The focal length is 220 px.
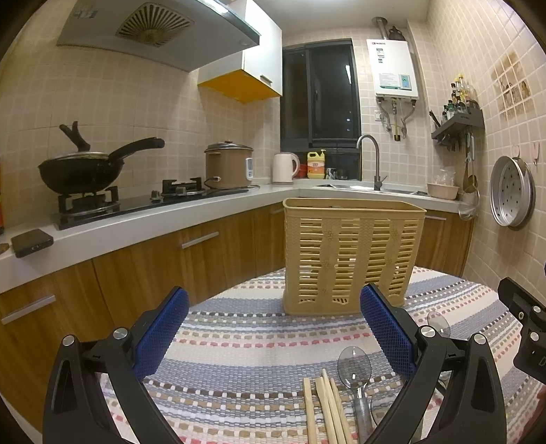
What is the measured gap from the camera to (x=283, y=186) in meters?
1.249

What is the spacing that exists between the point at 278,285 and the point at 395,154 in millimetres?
1517

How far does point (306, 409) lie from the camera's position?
0.430ft

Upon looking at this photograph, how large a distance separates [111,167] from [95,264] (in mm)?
306

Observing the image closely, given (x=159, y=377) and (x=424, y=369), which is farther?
(x=159, y=377)

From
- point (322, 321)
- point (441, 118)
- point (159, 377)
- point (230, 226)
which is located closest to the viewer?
point (159, 377)

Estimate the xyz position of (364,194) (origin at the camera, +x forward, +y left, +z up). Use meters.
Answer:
(1.020, -0.464, 0.140)

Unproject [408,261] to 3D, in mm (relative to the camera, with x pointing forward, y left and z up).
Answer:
(245, -183, -53)

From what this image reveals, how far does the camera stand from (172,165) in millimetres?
1068

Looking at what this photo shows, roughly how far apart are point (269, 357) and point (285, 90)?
2044mm

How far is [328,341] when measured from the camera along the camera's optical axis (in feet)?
0.711

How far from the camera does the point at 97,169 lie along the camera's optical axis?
1.322ft

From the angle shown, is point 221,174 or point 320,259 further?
point 221,174

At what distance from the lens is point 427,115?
1133mm

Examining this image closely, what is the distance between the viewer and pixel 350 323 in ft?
0.802

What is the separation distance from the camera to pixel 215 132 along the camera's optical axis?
133.5 centimetres

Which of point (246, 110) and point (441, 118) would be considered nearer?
point (441, 118)

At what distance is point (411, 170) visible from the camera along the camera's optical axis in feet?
4.405

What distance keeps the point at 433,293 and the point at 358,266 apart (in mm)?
187

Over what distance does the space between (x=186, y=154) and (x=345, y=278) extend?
1.175 metres

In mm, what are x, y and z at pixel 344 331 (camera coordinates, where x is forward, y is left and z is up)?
(230, -88, -135)

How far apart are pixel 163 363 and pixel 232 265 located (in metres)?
0.537

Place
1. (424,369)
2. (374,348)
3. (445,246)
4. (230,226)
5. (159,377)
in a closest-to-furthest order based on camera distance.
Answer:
(424,369), (159,377), (374,348), (230,226), (445,246)
